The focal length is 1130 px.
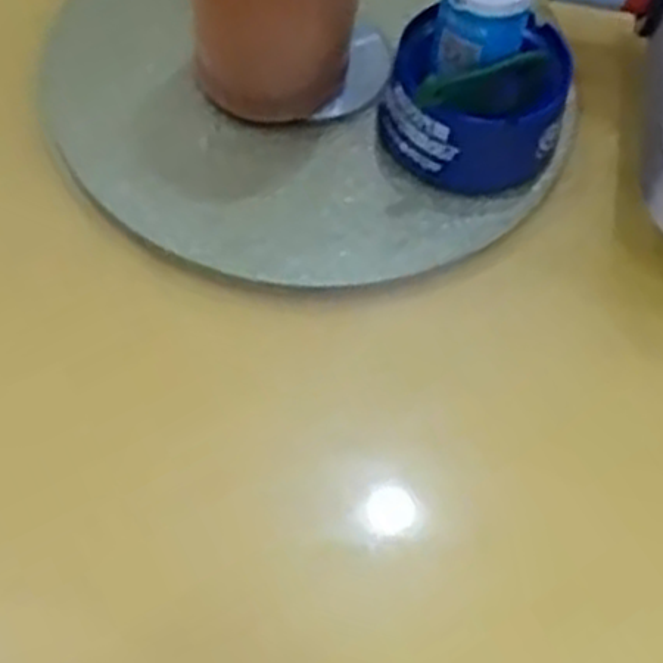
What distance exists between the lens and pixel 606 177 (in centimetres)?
73.8

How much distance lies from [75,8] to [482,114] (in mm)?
308

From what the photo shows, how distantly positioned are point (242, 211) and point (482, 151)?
0.147 metres

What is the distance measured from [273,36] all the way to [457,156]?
13.0 centimetres

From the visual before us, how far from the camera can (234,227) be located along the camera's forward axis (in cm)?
67.2

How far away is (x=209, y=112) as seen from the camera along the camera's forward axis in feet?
2.309

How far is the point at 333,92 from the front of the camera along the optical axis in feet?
2.335

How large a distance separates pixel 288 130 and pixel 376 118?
58 mm

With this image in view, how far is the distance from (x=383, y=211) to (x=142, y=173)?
14.7 centimetres

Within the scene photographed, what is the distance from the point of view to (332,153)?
70.4 centimetres

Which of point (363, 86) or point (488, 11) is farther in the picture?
point (363, 86)

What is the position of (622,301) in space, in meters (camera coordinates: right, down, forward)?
(0.170, -0.018, 0.671)

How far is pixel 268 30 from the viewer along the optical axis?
2.037 ft

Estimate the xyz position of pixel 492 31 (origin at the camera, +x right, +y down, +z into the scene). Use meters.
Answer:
(0.091, -0.170, 0.635)

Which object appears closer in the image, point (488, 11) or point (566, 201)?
point (488, 11)

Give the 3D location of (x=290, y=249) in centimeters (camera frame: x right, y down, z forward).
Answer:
(-2.4, -4.8, 66.5)

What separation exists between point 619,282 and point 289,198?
0.664 ft

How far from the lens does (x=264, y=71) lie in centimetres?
64.9

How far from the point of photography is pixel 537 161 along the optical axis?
0.686m

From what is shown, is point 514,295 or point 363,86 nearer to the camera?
point 514,295

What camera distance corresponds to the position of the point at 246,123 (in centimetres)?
70.1
